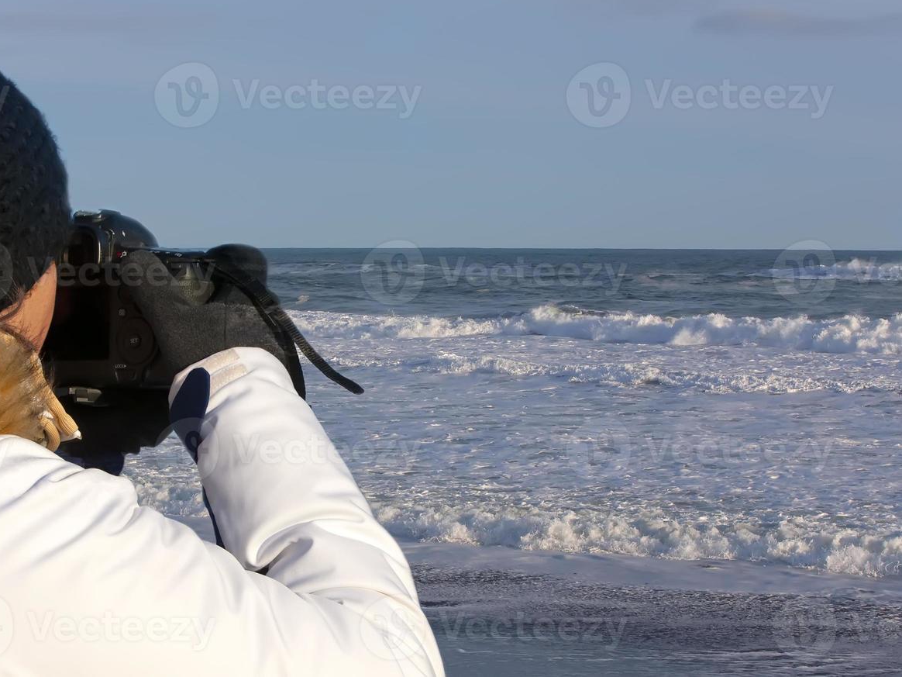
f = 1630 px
### What's the distance from my viewpoint to the black dslr camera near (124, 336)?
1.41m

### the depth at the black camera strap near (284, 323)?
1.28m

